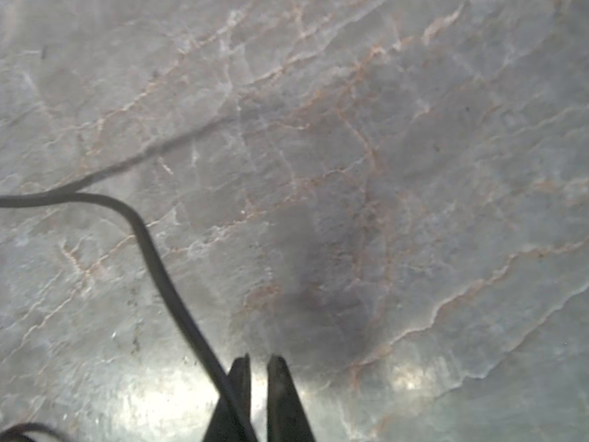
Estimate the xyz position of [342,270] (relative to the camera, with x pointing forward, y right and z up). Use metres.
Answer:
(0.120, 0.016, -0.015)

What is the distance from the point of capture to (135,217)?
0.121m

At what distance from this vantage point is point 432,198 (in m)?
0.116

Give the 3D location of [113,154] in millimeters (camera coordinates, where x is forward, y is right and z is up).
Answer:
(119, -70, 24)

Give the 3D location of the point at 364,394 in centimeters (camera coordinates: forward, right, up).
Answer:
(12.4, 2.3, -5.5)

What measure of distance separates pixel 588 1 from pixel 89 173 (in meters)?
0.177

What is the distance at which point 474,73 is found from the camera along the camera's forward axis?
0.364 feet

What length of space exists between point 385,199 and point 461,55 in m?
0.050

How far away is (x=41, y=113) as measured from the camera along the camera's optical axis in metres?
0.119

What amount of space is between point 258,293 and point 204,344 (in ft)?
0.090

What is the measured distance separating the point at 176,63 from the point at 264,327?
0.315 ft

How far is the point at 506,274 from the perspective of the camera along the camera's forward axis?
11.7cm

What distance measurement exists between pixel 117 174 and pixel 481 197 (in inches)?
5.04

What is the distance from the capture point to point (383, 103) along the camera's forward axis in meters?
0.113

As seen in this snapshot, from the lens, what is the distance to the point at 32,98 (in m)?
0.119

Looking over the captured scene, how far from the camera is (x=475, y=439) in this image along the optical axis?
123mm

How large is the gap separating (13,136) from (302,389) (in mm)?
145

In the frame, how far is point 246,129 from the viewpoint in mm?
116
